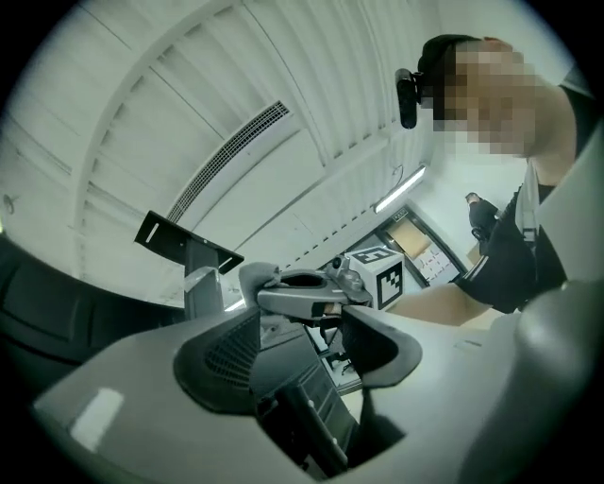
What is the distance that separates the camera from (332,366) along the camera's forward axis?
2700 mm

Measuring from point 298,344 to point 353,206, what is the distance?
249.8 cm

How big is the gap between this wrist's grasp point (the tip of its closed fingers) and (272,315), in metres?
0.074

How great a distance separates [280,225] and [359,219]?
1778mm

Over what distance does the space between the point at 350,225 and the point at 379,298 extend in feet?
9.815

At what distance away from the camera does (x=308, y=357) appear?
1.532 ft

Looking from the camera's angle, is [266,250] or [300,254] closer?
[266,250]

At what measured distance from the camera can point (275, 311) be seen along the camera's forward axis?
0.154 metres

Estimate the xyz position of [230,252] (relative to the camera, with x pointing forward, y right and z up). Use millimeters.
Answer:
(358, -189, -35)

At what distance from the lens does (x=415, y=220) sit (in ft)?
8.756

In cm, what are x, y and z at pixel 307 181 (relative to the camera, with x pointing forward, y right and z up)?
(126.3, 5.3, 54.5)

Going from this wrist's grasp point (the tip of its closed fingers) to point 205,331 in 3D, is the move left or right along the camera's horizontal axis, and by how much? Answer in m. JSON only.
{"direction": "left", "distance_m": 0.046}

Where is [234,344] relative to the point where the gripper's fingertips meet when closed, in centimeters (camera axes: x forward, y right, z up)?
(-5.3, -4.1, 0.2)

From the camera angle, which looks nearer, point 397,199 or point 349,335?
point 349,335

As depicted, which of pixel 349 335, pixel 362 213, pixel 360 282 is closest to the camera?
pixel 349 335

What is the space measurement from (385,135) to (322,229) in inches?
70.99

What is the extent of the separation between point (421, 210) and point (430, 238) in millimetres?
640

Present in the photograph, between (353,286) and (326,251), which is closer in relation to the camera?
(353,286)

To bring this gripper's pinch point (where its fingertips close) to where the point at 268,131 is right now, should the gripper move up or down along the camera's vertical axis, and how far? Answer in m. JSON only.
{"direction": "up", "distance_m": 0.771}

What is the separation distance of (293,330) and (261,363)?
0.809ft

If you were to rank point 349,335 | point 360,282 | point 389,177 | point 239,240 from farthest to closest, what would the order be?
point 389,177
point 239,240
point 360,282
point 349,335

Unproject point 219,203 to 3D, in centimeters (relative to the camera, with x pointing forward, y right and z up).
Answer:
(105.1, -66.8, 29.4)

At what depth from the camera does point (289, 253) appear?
110.83 inches

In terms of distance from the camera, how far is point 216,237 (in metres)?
1.283

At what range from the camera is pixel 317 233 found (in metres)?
2.719

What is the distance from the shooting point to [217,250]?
0.313m

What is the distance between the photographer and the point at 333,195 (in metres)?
2.066
